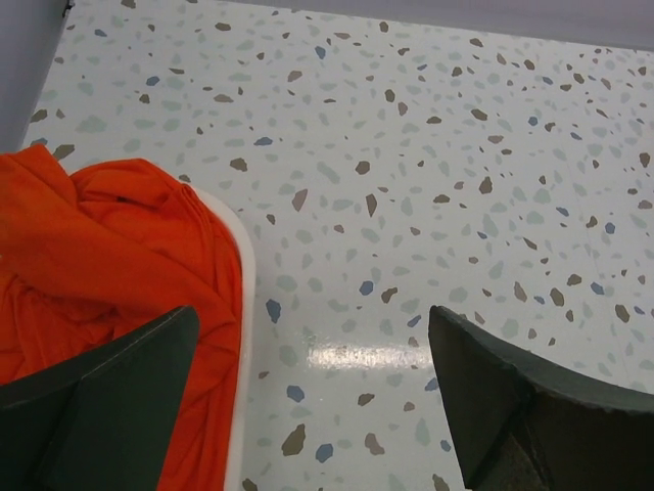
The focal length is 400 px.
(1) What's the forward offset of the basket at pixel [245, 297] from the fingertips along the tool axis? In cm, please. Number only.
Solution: 7.4
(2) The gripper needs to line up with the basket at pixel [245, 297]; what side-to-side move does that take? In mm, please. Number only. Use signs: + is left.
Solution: 50
